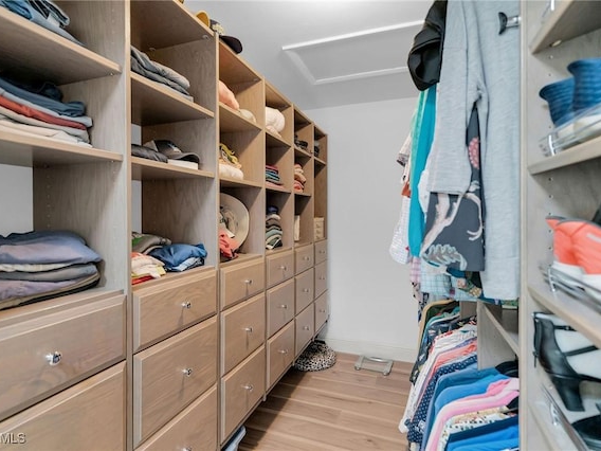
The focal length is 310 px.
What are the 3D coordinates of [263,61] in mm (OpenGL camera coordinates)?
(-242, 1070, -2028)

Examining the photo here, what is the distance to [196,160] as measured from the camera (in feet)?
4.31

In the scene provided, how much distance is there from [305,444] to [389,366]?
47.0 inches

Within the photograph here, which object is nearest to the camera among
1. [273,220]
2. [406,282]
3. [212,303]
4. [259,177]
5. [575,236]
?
[575,236]

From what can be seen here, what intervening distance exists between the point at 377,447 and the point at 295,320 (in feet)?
2.86

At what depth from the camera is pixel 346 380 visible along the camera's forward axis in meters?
2.47

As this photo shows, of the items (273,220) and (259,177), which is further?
(273,220)

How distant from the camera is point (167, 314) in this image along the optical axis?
1.02 m

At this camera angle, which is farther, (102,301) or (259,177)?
(259,177)

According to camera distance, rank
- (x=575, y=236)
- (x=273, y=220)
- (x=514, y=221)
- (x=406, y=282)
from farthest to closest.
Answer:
(x=406, y=282) → (x=273, y=220) → (x=514, y=221) → (x=575, y=236)

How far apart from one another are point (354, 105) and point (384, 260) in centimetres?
149

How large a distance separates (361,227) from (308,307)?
3.14ft

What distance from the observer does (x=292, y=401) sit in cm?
215

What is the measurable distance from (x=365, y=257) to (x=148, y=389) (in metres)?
2.33

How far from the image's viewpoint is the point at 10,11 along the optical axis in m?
0.67

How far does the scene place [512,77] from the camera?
2.50 feet

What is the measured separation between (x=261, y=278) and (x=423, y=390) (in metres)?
0.92

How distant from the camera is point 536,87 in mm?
704

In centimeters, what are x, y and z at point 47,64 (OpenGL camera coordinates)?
(-71, 45, -84)

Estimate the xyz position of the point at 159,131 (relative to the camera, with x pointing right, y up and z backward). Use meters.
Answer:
(-0.66, 0.44, -1.43)

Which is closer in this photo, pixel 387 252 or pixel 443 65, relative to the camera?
pixel 443 65

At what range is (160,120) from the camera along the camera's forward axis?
137 centimetres

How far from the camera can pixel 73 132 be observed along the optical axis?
855 mm
